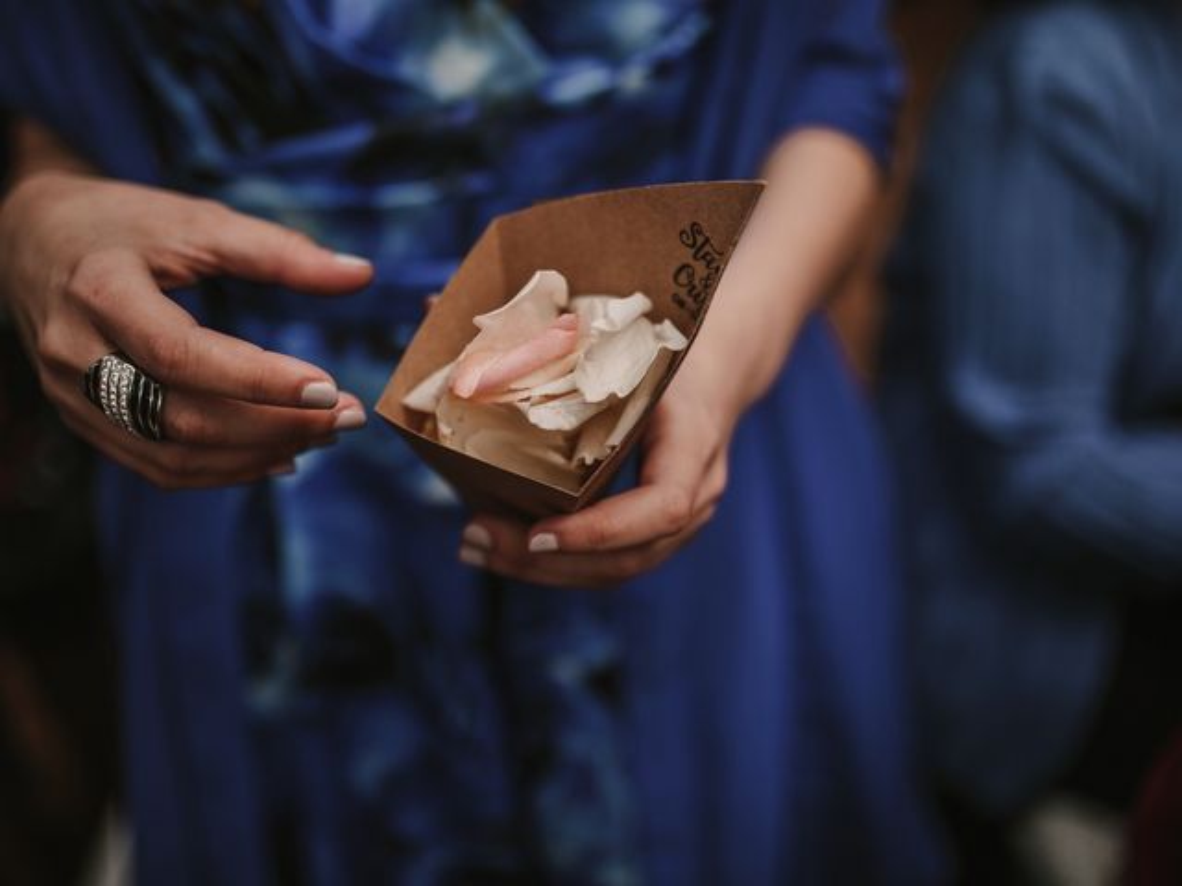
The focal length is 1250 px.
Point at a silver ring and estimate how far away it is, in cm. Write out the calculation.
Location: (126, 395)
Edge pixels: (93, 362), (163, 438)
Apparent span = √((163 − 93)² + (438 − 362)²) = 103 px
Real span ≈ 3.0 cm
Depth = focal length × real span / apparent span = 1250 × 3.0 / 103 = 36.4 cm
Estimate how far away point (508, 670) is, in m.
0.52
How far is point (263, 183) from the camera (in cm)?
46.7
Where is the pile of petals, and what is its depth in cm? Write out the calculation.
Location: (551, 379)
Edge pixels: (429, 431), (673, 327)
Apparent span = √((673 − 429)² + (431 − 327)²) = 265 px
Real span ≈ 7.4 cm
Depth = focal length × real span / apparent span = 1250 × 7.4 / 265 = 34.9 cm
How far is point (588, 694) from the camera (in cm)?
51.4
